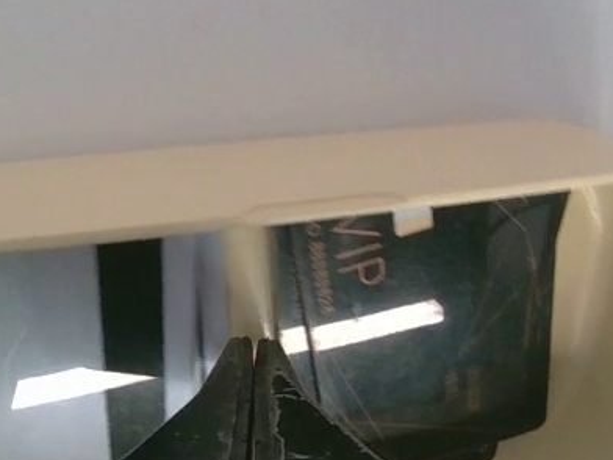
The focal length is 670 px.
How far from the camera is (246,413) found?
0.098 metres

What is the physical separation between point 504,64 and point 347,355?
0.239ft

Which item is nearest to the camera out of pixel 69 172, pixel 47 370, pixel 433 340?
pixel 69 172

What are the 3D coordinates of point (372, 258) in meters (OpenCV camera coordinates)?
(0.014, 0.007, 0.149)

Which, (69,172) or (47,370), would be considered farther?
(47,370)

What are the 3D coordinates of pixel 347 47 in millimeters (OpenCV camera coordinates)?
(8, -36, 137)

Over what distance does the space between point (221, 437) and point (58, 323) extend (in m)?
0.064

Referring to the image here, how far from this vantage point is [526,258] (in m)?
0.161

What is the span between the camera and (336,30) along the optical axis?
134mm

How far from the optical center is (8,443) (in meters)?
0.143

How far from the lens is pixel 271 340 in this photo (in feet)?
0.466

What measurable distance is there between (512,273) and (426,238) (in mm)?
25

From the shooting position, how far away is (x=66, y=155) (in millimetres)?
127

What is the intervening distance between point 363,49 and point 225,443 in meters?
0.085

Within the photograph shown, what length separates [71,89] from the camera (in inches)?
4.84

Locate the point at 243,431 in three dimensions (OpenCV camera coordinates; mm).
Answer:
(-9, 28, 92)

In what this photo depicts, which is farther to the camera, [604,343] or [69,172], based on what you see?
[604,343]

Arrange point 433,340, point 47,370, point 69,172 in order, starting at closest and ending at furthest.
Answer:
point 69,172 → point 47,370 → point 433,340

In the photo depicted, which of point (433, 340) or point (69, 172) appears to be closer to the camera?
point (69, 172)

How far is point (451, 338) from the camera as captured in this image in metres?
0.163

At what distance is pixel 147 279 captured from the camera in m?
0.138

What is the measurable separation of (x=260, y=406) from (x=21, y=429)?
0.234 feet

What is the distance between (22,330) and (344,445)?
8.1 centimetres
